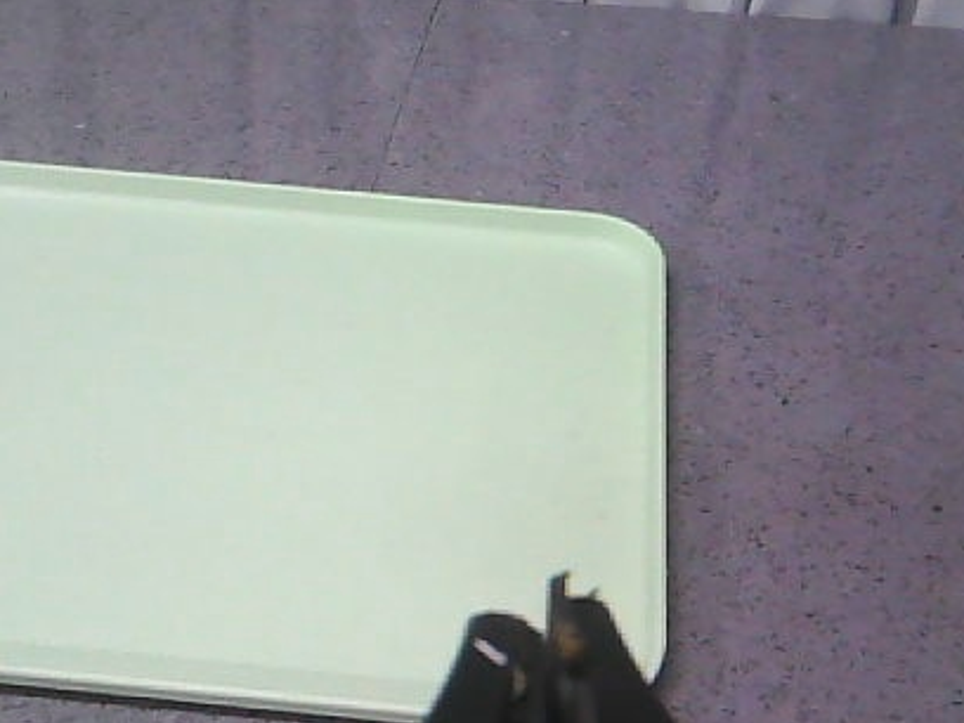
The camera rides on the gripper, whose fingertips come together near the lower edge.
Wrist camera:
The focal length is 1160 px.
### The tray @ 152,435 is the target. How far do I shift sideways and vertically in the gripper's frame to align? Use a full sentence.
In the gripper's own frame, pointing the fingers straight at the tray @ 152,435 calls for a shift of 137 mm to the left and 95 mm down.

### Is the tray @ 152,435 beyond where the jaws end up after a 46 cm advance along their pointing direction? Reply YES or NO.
NO

